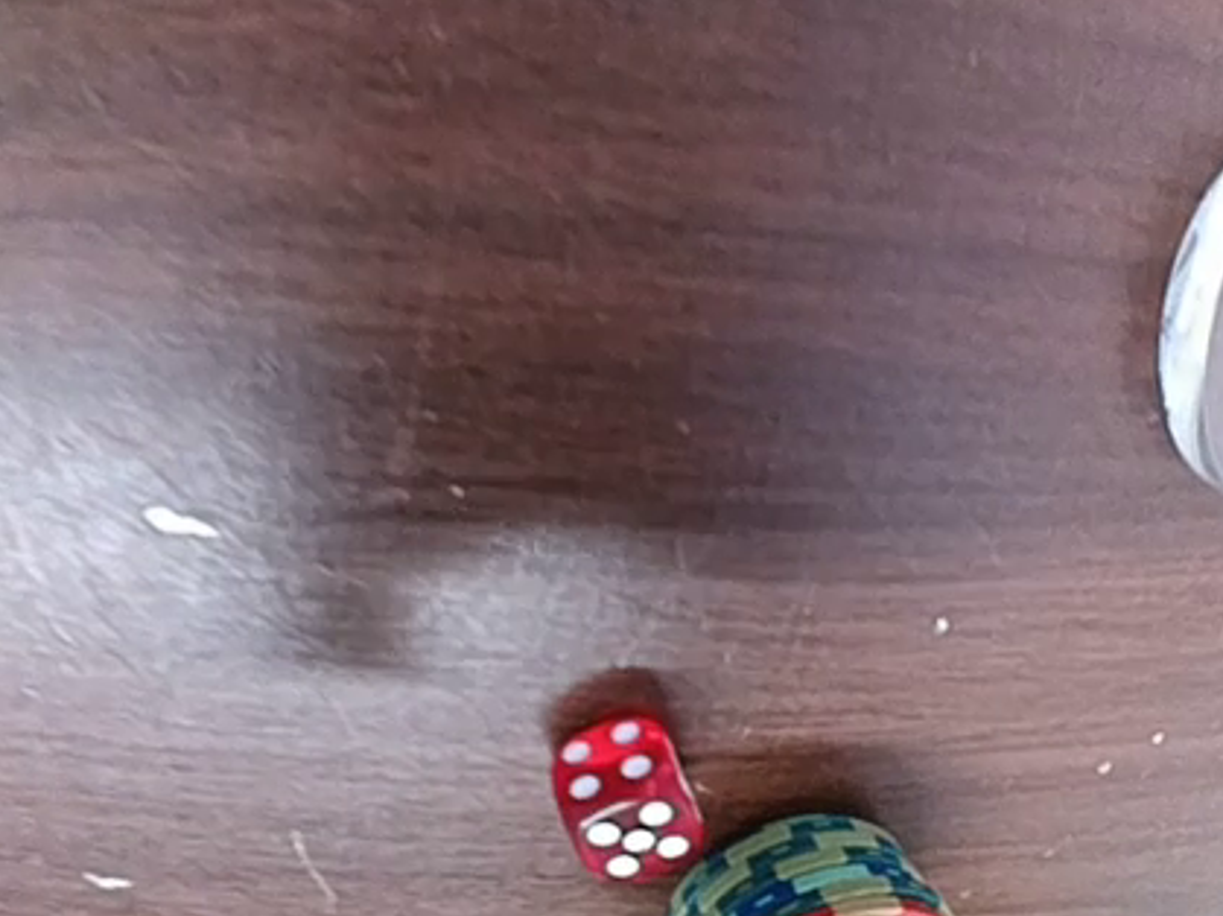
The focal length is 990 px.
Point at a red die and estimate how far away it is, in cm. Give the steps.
Location: (623, 797)
Endpoints: (568, 825), (685, 779)
Apparent size = √((685 − 568)² + (825 − 779)²) = 126 px
True size ≈ 1.6 cm
Distance = focal length × true size / apparent size = 990 × 1.6 / 126 = 12.6 cm
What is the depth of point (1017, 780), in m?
0.153
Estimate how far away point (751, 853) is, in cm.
13.6
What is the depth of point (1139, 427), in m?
0.129
